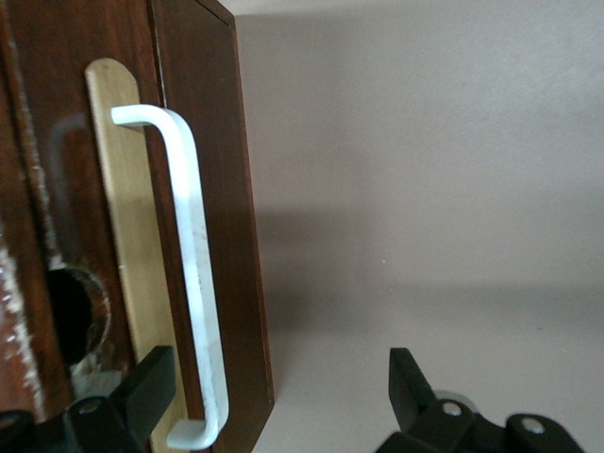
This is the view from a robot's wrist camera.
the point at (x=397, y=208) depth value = 11.4 inches
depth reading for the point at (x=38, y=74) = 5.0 inches
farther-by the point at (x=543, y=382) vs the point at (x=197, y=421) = 4.1 inches
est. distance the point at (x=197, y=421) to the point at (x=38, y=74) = 6.5 inches
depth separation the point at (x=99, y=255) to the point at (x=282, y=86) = 5.8 inches
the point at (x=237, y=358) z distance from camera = 10.7 inches
